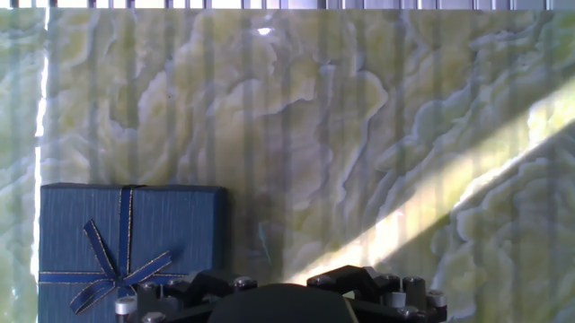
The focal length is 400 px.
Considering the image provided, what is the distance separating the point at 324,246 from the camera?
1.390 ft

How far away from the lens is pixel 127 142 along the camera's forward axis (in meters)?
0.42

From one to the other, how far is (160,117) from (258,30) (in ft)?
0.45

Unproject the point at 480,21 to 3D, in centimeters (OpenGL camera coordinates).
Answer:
(19.9, 14.4, -42.8)

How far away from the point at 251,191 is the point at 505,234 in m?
0.27

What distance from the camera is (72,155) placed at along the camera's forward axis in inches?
16.44

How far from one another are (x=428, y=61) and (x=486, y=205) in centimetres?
16.3

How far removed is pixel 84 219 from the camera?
0.34 m

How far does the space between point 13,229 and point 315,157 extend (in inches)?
12.53

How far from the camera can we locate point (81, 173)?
1.371 ft

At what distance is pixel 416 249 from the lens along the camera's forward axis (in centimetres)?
42.6

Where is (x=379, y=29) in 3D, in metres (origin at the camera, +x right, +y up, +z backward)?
(0.093, 0.135, -0.425)

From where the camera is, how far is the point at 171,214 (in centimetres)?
34.6

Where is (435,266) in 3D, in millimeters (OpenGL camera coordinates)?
(152, -114, -427)

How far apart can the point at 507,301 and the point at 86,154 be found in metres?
0.46

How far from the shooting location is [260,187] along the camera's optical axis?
42.2cm

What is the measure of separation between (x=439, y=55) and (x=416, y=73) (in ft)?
0.10

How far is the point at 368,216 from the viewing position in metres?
0.42
